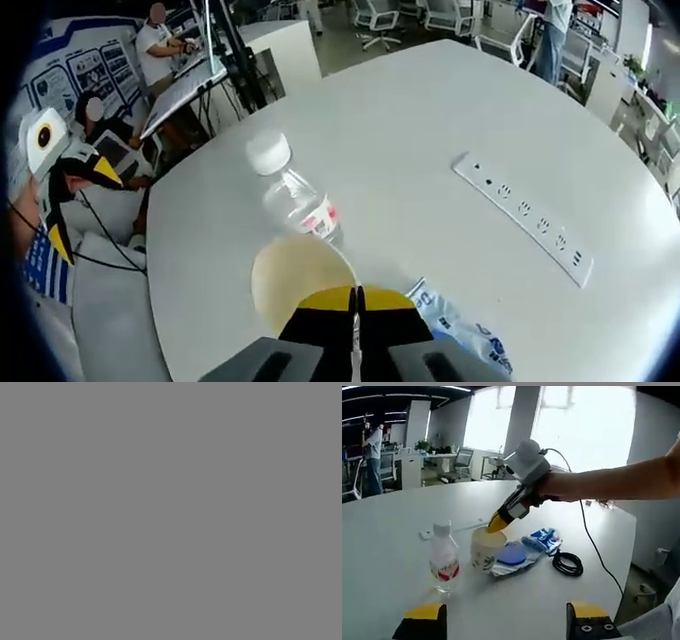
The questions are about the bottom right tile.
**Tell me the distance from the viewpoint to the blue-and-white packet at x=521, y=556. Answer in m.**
Approximately 0.491 metres.

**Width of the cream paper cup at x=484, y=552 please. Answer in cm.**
Approximately 5.3 centimetres.

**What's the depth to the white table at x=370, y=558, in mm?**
Approximately 355 millimetres.

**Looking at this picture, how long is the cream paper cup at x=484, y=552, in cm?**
Approximately 7.8 centimetres.

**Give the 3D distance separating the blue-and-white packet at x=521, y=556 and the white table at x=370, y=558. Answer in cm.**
Approximately 46.7 centimetres.

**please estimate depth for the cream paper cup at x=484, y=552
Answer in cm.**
Approximately 30.4 centimetres.

